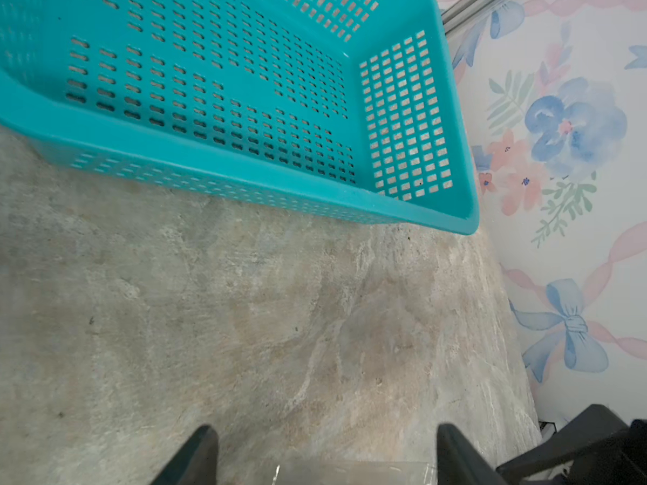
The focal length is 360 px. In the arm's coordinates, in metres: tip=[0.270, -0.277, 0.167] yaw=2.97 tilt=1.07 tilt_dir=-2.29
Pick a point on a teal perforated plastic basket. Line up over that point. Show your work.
Teal perforated plastic basket: at (209, 47)
Spot straight below the gripper: (135, 413)
Gap right in the image ≈ 0.006 m
Gap up in the image ≈ 0.247 m
Image right, in the arm's axes = (cos(yaw), sin(yaw)) = (cos(2.97), sin(2.97)) = (-0.985, 0.171)
Image up, in the arm's axes = (-sin(yaw), cos(yaw)) = (-0.171, -0.985)
Move = gap right × image right + gap up × image up = 0.006 × (-0.985, 0.171) + 0.247 × (-0.171, -0.985) = (-0.048, -0.242) m
Goal = tip + move = (0.270, -0.277) + (-0.048, -0.242) = (0.222, -0.519) m
Length of the move = √((-0.048)² + (-0.242)²) = 0.247 m
Lined up to begin with (within 0.02 m)? 0.247 ≥ 0.02, so no
